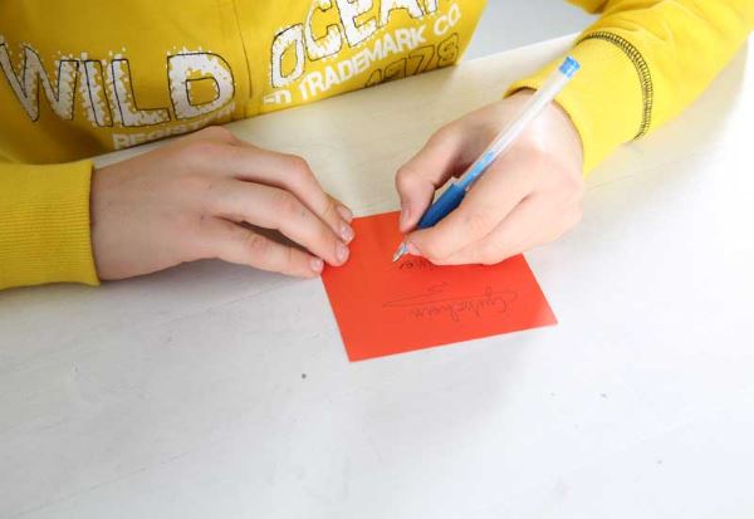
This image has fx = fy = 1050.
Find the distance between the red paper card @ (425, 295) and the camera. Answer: 56.2 cm
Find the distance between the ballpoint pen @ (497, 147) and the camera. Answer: 54.5 cm
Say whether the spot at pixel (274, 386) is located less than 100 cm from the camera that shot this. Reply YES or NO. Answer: YES
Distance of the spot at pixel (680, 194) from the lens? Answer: 62.1 cm
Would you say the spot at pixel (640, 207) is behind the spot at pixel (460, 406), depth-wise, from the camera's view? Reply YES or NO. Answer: YES
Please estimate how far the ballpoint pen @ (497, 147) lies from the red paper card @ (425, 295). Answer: 8.7 cm
